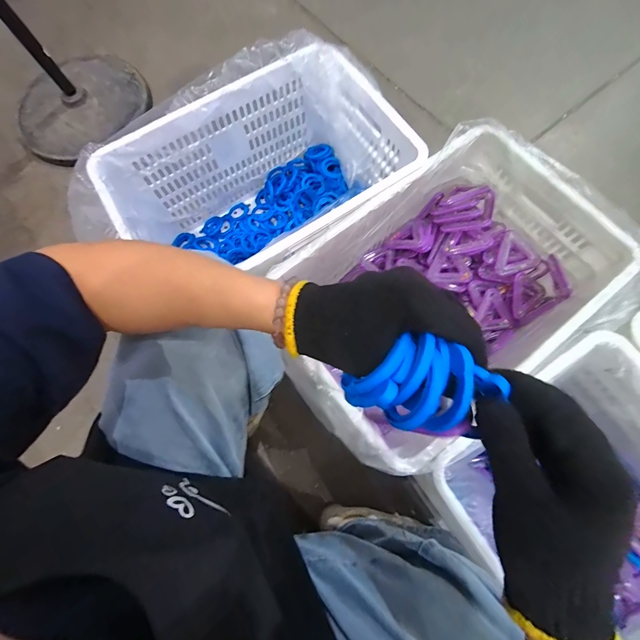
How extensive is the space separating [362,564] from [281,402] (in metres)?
0.390

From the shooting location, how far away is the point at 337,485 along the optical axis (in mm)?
727

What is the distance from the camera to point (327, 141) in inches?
34.13

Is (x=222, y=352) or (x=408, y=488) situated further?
(x=408, y=488)

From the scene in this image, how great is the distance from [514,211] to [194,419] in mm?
705

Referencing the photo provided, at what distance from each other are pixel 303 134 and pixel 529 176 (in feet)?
1.767

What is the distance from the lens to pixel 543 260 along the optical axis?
66.3 cm

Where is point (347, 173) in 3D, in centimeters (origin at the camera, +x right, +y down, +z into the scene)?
(6.4, -33.9, 74.4)

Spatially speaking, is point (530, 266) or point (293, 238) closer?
point (293, 238)

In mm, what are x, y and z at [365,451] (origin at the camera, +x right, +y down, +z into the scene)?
(59, 172, 418)

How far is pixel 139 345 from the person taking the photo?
1.074ft

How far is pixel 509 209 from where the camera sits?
0.668 m

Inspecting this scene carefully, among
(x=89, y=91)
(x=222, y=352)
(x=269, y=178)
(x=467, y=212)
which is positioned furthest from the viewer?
(x=89, y=91)

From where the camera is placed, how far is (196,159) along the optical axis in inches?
27.96

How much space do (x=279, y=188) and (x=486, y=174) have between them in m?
0.491

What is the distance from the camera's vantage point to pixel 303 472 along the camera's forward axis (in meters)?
0.733

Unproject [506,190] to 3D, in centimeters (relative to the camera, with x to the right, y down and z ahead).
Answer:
(36.9, -25.6, 63.6)

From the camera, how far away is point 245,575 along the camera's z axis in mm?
275

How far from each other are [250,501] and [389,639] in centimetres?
21.2

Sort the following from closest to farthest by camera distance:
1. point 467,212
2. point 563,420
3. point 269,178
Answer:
point 563,420 < point 467,212 < point 269,178

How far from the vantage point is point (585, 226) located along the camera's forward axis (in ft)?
1.824

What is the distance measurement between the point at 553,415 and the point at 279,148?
847 millimetres

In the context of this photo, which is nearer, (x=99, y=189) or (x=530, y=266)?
(x=99, y=189)
